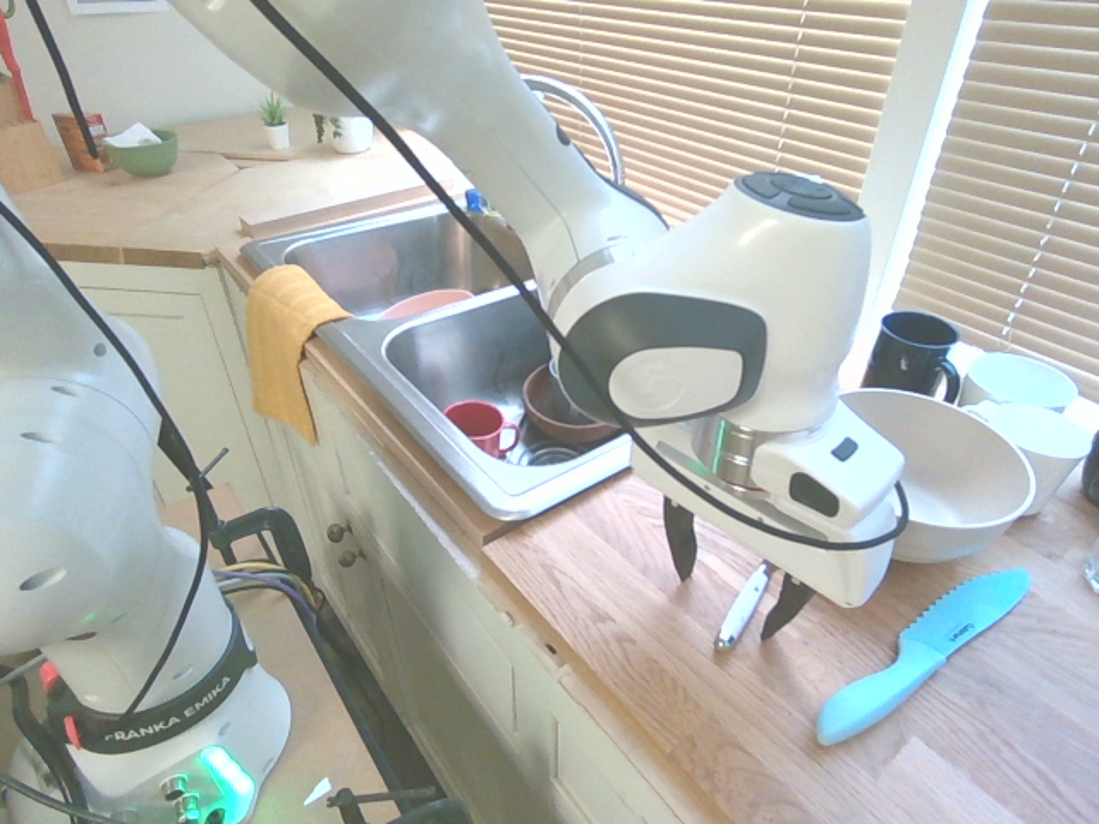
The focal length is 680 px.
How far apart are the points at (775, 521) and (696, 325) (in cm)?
17.9
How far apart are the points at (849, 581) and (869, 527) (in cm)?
4.1
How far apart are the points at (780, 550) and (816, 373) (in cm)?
14.2
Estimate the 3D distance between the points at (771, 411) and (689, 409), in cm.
6.1
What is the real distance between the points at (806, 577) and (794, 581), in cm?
2.2
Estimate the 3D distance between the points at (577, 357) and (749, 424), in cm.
11.8
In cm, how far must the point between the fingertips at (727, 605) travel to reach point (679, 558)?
5.4
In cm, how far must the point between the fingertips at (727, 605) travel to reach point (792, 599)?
8.8
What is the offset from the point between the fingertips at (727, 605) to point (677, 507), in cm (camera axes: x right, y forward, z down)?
-4.6, -2.6, -8.5
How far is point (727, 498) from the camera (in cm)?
47.4
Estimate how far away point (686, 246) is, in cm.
34.4
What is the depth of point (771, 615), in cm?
50.5
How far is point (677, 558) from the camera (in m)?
0.565
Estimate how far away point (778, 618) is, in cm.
50.1
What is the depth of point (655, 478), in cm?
52.7
